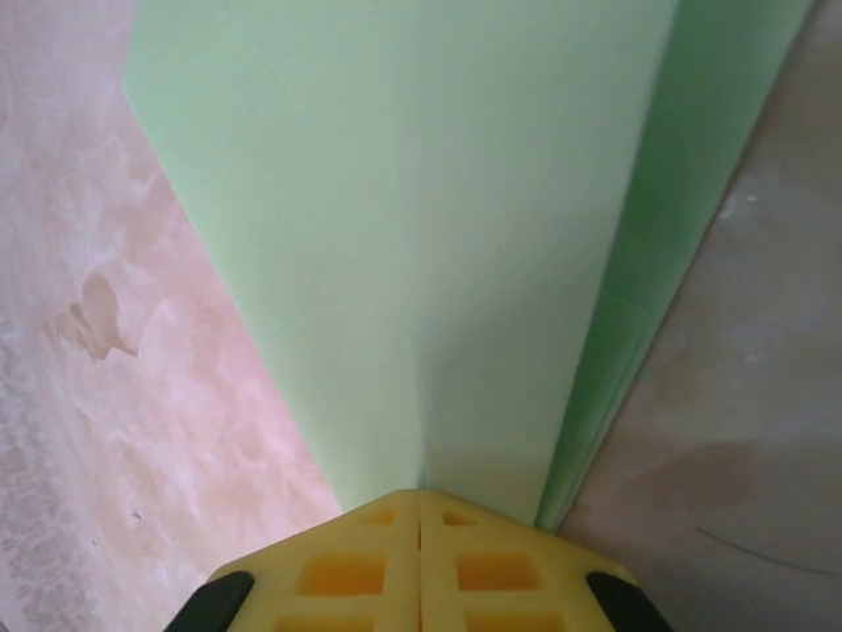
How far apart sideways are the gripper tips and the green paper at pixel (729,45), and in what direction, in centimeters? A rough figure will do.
Right by 3 centimeters.
